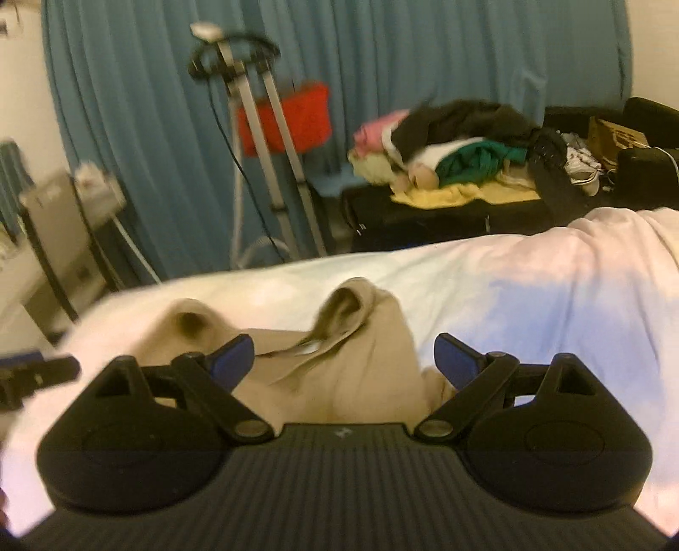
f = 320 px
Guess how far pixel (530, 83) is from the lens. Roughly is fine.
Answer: 41 inches
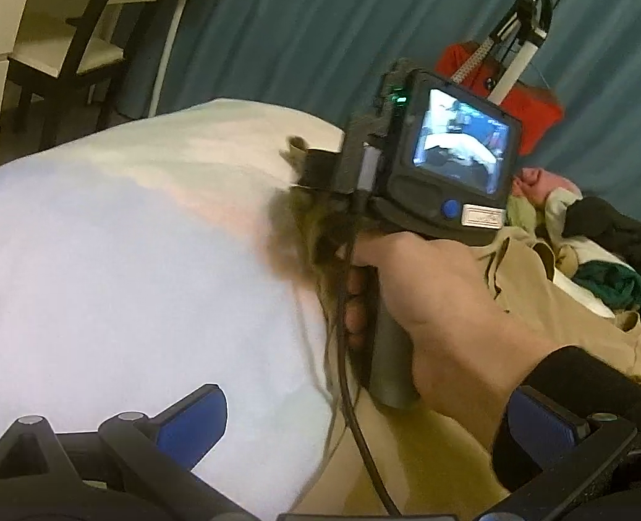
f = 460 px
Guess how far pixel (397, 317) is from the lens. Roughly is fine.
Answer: 9 inches
